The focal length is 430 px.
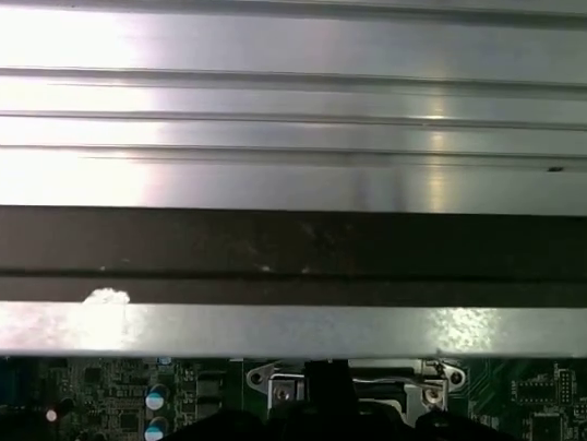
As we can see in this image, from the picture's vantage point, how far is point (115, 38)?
225 mm

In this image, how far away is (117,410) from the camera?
0.20 m

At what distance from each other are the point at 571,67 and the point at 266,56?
0.555ft

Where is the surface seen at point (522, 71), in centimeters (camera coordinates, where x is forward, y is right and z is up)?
(23.3, 12.6, 8.2)

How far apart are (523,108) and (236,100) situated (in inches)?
6.25

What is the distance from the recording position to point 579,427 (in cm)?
20.7

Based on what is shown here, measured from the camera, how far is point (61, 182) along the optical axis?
8.99 inches

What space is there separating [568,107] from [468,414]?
17.4 centimetres

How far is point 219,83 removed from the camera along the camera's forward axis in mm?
229

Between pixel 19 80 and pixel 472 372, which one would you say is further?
pixel 19 80

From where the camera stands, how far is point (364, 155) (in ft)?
0.77

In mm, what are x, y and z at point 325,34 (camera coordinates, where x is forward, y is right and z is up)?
(228, 17, 99)

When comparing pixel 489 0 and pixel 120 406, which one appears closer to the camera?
pixel 120 406

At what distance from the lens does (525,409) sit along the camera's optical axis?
20.6 cm

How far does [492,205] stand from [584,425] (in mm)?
115

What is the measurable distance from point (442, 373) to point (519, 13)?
0.20 metres

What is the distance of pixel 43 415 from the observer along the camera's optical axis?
19.5cm

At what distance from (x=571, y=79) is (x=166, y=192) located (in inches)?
9.10

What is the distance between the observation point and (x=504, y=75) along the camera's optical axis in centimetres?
23.3

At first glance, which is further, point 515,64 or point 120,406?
point 515,64

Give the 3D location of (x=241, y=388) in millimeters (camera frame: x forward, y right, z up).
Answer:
(202, -24, -77)
